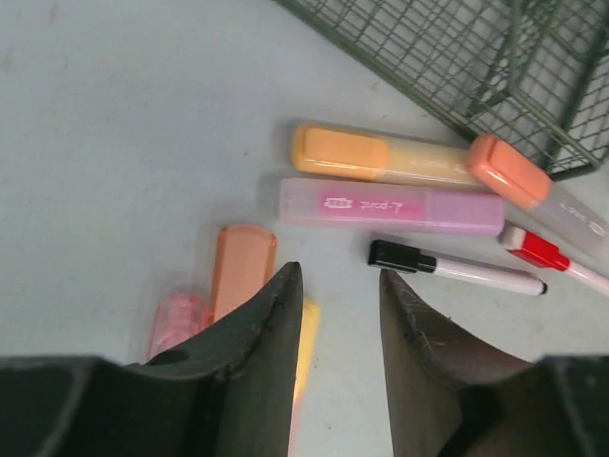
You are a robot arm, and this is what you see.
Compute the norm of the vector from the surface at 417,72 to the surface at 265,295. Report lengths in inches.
7.0 inches
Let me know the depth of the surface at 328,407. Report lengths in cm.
20.8 centimeters
